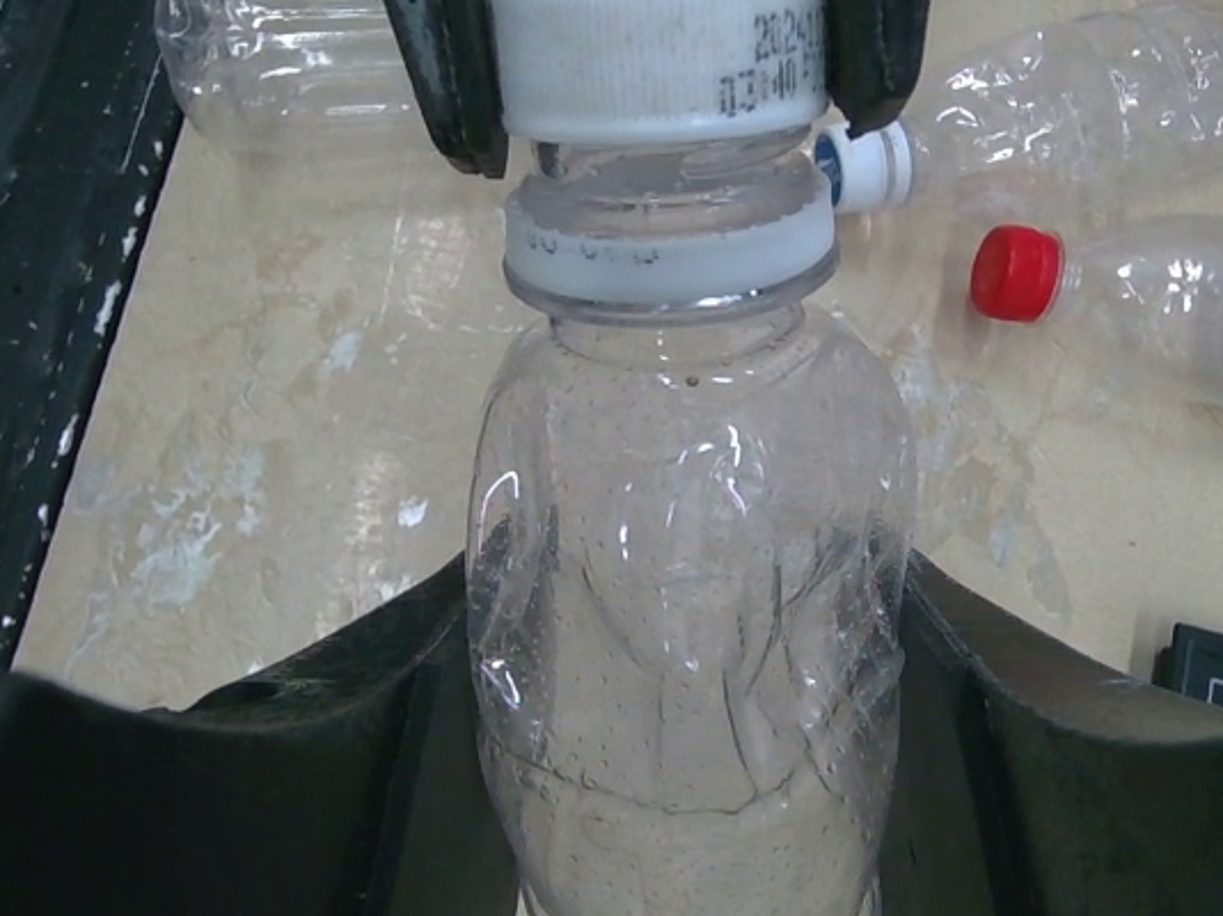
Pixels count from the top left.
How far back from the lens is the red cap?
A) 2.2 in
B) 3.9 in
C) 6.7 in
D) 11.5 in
D
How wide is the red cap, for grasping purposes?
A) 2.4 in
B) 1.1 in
B
